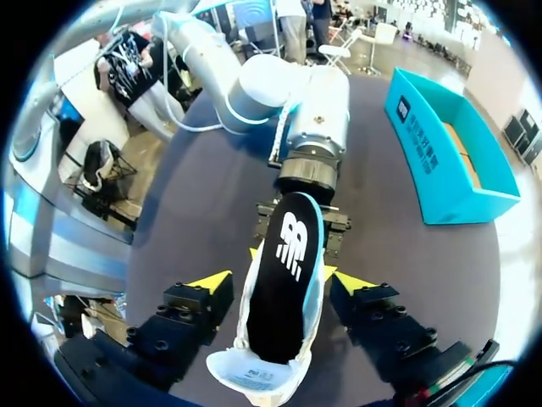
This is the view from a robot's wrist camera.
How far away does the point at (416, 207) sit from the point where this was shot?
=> 28.0 cm.
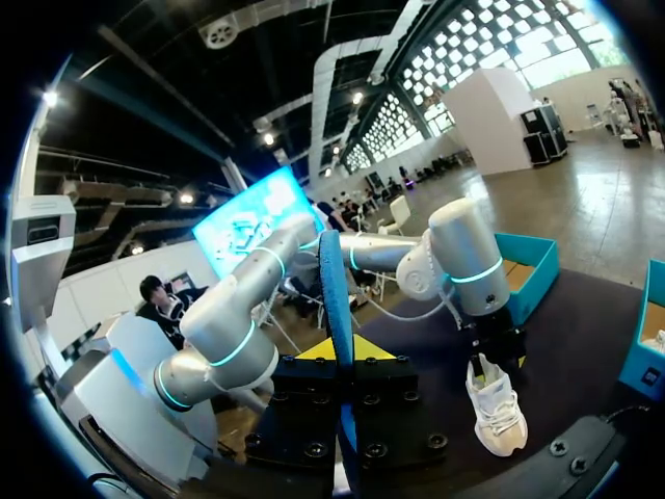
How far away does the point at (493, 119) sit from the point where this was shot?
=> 358.1 cm.
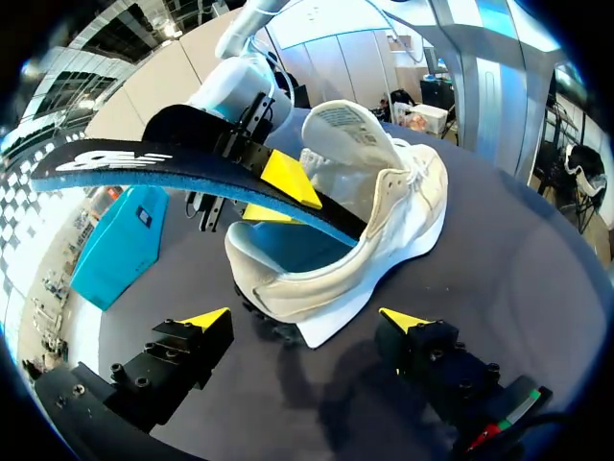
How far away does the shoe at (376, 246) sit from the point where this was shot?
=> 13.6 cm.
